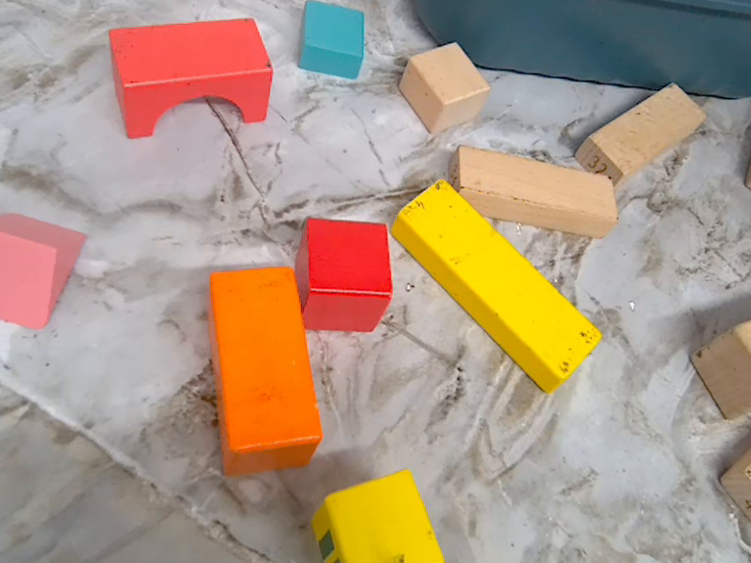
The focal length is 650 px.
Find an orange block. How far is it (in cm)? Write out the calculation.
Location: (264, 394)
Opposite edges: (215, 375), (310, 366)
Apparent size = √((310 - 215)² + (375 - 366)²) = 95 px
Actual size ≈ 2.9 cm
Depth = focal length × actual size / apparent size = 650 × 2.9 / 95 = 19.8 cm
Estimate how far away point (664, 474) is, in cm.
24.7
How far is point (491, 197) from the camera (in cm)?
27.0
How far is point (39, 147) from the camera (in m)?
0.247
